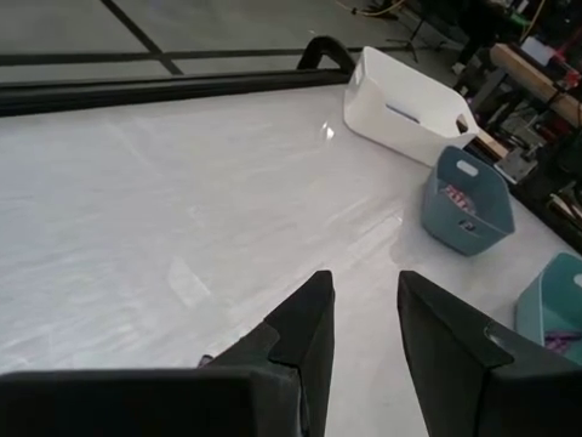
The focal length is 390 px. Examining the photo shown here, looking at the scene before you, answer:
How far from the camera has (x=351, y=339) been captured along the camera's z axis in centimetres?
33.5

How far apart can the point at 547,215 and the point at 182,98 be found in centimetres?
62.2

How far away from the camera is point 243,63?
2042 mm

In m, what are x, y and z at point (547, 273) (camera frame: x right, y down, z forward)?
(0.315, 0.068, 0.450)

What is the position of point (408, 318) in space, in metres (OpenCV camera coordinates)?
(0.028, 0.024, 0.092)

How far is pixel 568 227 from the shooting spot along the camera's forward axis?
0.638 meters

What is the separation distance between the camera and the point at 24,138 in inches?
13.77

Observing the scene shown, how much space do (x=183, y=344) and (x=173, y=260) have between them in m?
0.072

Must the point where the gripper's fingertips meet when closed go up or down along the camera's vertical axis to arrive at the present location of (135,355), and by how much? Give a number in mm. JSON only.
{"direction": "down", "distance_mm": 68}

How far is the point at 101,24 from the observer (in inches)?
72.69

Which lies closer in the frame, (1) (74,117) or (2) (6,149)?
(2) (6,149)

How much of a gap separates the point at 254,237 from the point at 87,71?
153.2 cm

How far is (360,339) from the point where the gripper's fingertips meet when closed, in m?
0.250

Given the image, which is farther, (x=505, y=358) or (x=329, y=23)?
(x=329, y=23)

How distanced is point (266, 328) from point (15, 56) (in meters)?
1.810

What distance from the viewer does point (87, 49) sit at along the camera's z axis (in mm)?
1675

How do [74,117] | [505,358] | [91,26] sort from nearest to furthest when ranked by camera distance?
[505,358] → [74,117] → [91,26]

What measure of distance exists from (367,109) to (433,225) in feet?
0.672

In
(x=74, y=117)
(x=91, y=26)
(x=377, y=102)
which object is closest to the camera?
(x=74, y=117)

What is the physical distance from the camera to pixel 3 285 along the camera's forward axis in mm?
264

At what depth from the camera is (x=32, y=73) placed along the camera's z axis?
1.462 m

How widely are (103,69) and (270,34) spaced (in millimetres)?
1192

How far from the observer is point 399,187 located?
0.542 metres

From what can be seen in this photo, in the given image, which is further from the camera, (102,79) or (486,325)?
(102,79)

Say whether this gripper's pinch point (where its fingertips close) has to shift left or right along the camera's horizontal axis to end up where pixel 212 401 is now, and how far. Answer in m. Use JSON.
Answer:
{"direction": "left", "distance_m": 0.028}

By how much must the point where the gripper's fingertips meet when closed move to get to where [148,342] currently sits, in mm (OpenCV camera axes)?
(-115, 63, 162)

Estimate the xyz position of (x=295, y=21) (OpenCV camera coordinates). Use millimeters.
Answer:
(37, -1397, 2796)
